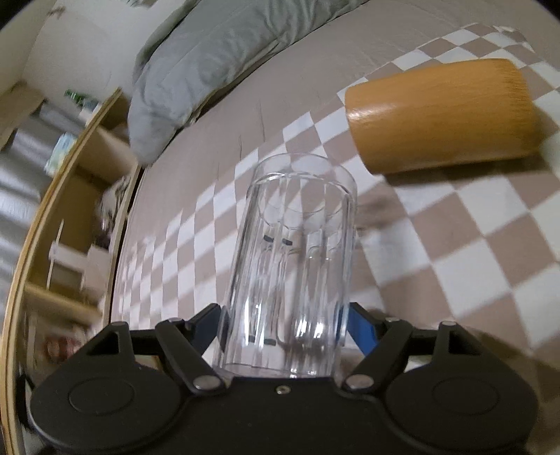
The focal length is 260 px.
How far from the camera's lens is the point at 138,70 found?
0.777 meters

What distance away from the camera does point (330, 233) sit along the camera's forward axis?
104mm

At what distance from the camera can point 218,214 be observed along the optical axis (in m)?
0.312

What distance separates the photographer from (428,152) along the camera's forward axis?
5.30 inches

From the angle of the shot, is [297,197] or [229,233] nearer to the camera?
[297,197]

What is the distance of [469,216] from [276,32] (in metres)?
0.759

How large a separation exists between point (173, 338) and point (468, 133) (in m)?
0.172

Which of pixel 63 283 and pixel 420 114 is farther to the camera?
pixel 63 283

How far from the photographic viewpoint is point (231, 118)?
1.998ft

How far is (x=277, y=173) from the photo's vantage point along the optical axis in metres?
0.111

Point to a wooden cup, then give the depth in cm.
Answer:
[441,116], 11.4 cm

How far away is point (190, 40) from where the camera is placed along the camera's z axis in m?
0.614

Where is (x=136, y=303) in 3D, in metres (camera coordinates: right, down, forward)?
(-0.254, 0.103, 0.381)

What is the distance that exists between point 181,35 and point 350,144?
860 millimetres

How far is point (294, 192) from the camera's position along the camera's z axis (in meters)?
0.107

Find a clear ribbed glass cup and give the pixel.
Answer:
(291, 266)

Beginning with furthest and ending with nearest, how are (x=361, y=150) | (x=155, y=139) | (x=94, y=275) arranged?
(x=155, y=139)
(x=94, y=275)
(x=361, y=150)

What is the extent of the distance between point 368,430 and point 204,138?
743 mm

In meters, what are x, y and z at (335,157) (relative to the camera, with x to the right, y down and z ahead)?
(0.045, -0.079, 0.229)
